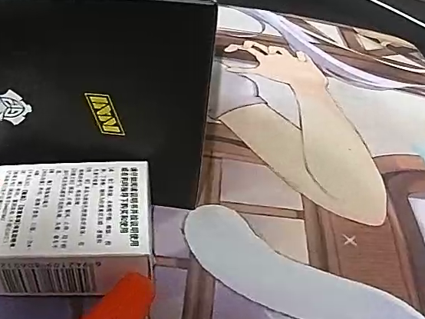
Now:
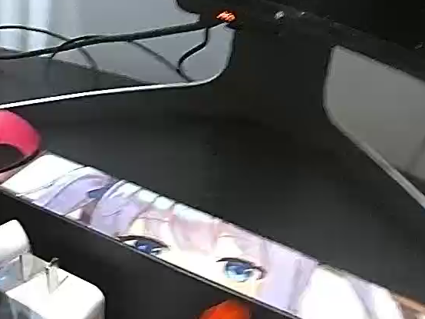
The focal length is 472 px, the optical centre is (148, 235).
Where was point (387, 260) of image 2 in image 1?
[269, 1]
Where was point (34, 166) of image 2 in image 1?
out of view
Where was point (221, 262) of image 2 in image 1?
hidden
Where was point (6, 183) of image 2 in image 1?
out of view
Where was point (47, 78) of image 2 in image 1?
out of view
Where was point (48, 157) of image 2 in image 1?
out of view
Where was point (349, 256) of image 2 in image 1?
out of view
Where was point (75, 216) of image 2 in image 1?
out of view
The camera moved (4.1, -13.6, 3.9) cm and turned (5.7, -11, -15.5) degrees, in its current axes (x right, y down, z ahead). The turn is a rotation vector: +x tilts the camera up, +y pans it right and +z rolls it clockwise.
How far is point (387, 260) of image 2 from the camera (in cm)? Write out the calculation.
In image 1: (269, 1)
Lens distortion: too large to triangulate
Estimated depth ≈ 29.7 cm
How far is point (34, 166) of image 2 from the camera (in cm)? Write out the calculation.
In image 1: out of view, so can't triangulate
Estimated depth ≈ 34.4 cm
